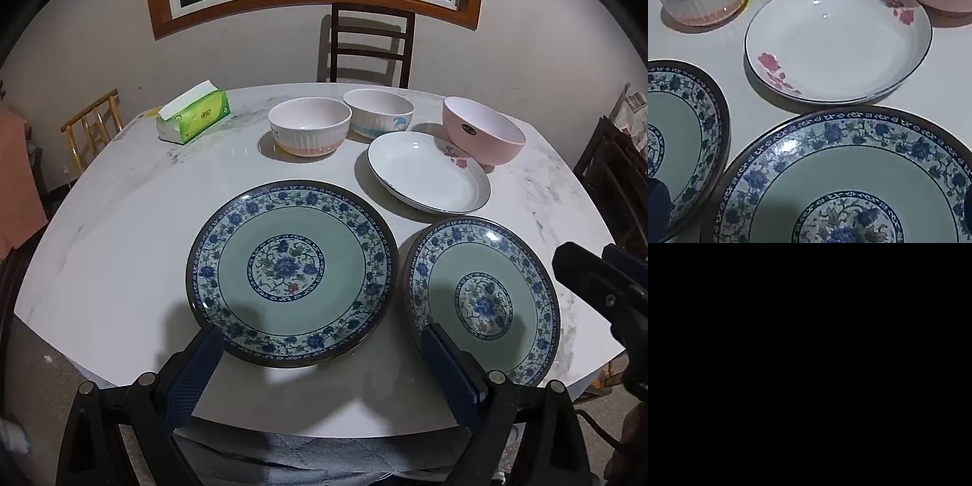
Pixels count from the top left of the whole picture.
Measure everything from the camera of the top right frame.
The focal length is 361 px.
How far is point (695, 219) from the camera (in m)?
0.245
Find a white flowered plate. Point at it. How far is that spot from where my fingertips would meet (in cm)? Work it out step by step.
Where the fingertips would meet: pixel (819, 172), depth ~ 12.9 cm
White flowered plate: pixel (836, 40), depth ~ 35.8 cm
Ahead = object depth - fingertip depth = 35.8 - 12.9 = 22.9 cm
Right of the fingertips ~ 1.9 cm
Down from the fingertips ~ -7.0 cm
Distance = sqrt(ahead**2 + right**2 + down**2) = sqrt(22.9**2 + 1.9**2 + (-7.0)**2) = 24.0 cm
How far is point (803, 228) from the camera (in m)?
0.229
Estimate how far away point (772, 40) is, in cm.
35.4
